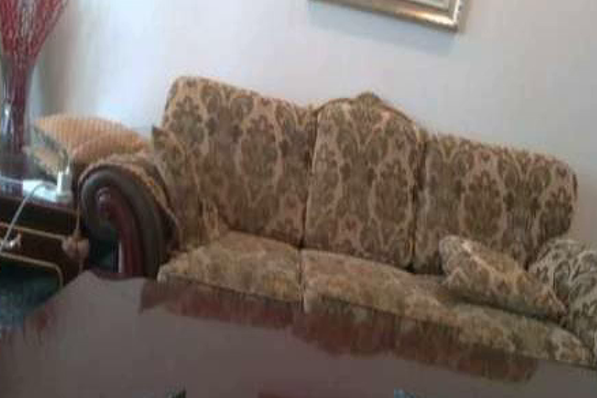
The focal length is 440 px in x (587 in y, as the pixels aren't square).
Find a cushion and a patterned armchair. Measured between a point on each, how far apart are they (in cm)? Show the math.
Cushion: at (367, 161), depth ≈ 216.0 cm
Patterned armchair: at (322, 209), depth ≈ 216.5 cm
Offset in the image plane ≈ 28.0 cm
Depth offset = 216.5 - 216.0 = 0.5 cm
Distance = √(offset in the image plane² + depth offset²) = √(28.0² + 0.5²) = 28.0 cm
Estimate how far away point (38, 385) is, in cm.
70.1
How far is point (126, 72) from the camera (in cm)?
244.8
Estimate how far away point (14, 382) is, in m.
0.693
